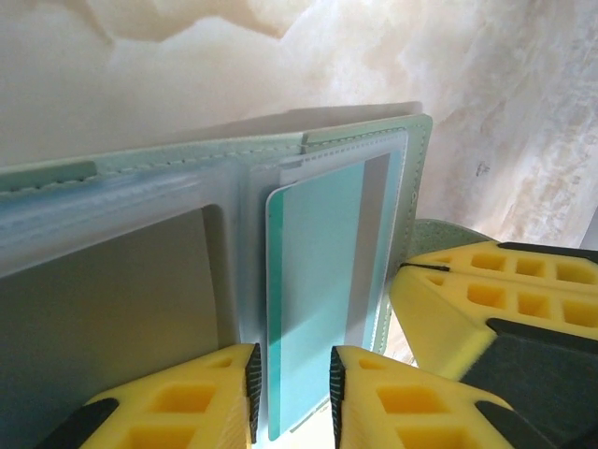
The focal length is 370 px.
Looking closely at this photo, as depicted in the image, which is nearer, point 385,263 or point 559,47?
point 385,263

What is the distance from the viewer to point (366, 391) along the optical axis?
0.067 m

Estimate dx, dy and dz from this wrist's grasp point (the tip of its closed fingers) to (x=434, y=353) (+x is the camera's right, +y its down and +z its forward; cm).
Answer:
(4.3, 0.4, 1.9)

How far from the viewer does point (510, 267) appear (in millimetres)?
119

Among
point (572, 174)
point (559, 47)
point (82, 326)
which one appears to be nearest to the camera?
point (82, 326)

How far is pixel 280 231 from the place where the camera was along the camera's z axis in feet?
0.295

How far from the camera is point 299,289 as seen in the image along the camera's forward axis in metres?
0.103

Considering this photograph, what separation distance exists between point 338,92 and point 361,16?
0.019 m

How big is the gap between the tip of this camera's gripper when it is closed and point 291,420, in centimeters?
4.2

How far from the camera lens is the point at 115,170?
6.2 cm

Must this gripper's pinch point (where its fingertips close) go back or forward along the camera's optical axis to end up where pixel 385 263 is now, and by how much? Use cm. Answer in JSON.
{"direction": "forward", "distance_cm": 4.1}

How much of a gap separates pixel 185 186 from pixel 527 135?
0.206m

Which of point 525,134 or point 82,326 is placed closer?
point 82,326

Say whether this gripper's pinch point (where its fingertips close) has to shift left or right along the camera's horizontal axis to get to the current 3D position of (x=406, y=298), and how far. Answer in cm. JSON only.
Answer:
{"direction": "right", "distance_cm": 3.8}

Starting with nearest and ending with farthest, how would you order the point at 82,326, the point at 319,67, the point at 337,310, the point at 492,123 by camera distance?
1. the point at 82,326
2. the point at 319,67
3. the point at 337,310
4. the point at 492,123

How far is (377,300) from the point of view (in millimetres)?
141

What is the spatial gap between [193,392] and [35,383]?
2.7 centimetres

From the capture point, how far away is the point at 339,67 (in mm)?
91

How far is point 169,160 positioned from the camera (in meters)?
0.068

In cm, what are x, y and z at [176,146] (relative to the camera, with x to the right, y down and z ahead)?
(-2.2, -1.5, 6.9)

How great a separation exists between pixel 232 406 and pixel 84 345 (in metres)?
0.029

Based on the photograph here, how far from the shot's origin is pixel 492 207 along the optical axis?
207 millimetres

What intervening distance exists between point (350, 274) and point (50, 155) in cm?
8.9

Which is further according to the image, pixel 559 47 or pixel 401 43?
pixel 559 47

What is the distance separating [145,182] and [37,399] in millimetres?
43

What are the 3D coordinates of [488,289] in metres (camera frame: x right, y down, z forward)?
(0.060, 0.019, 0.112)

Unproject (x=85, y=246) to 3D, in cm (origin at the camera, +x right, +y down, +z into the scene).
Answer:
(-3.5, 0.3, 6.1)
